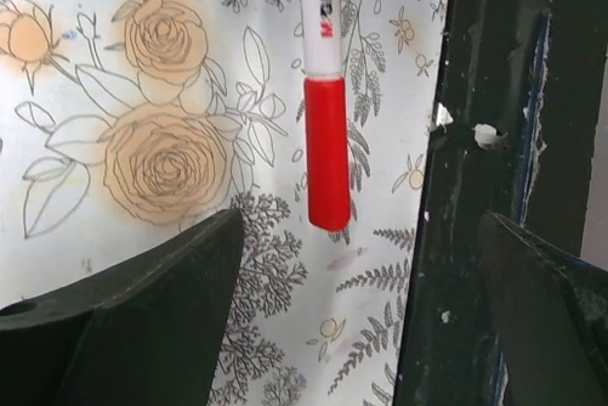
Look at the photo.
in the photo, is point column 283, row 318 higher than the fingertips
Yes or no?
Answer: No
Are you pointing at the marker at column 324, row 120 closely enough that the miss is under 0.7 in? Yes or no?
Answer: No
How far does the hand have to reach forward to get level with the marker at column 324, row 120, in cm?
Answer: 0.6 cm
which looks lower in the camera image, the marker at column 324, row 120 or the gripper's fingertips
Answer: The gripper's fingertips
